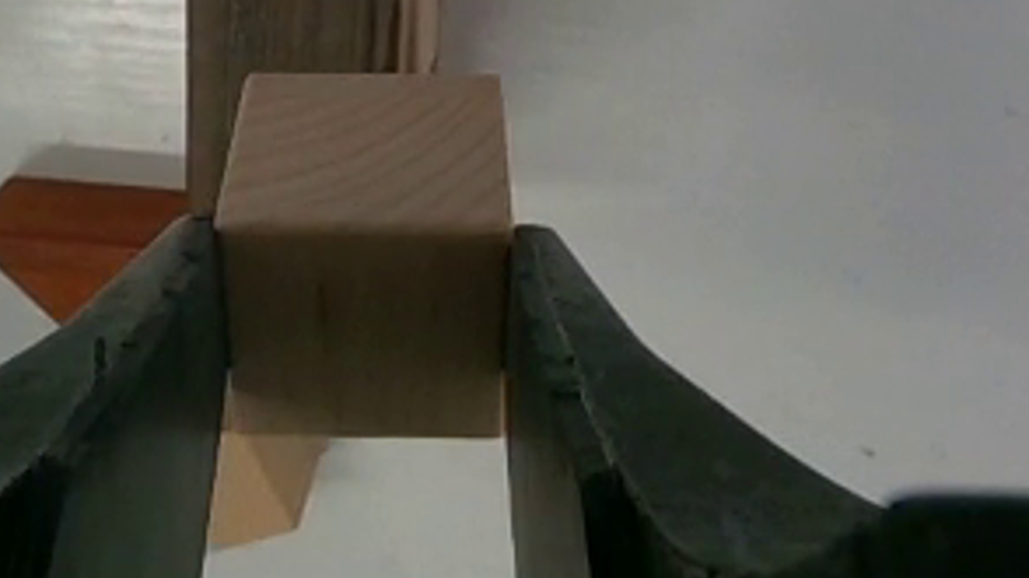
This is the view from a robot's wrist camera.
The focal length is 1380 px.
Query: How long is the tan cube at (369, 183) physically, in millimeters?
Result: 40 millimeters.
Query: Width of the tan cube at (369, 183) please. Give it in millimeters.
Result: 28 millimeters.
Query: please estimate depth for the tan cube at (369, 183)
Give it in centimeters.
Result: 14.2 centimeters.
